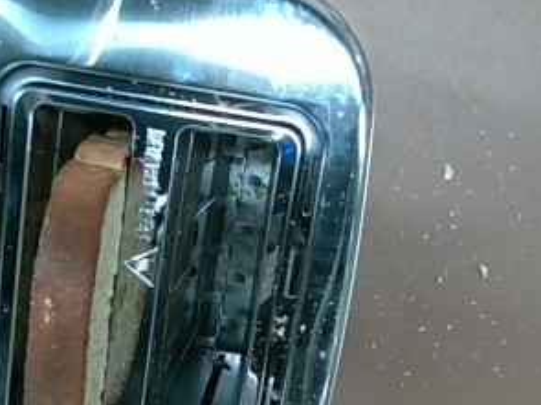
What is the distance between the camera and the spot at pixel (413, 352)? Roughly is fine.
The spot at pixel (413, 352) sits about 45 centimetres away.

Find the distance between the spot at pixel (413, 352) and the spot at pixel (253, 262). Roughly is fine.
Estimated: 20 centimetres.

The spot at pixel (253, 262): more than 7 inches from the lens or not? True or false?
True.

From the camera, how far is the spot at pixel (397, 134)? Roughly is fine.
Roughly 43 centimetres.

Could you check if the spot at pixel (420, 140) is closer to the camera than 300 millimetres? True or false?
False.

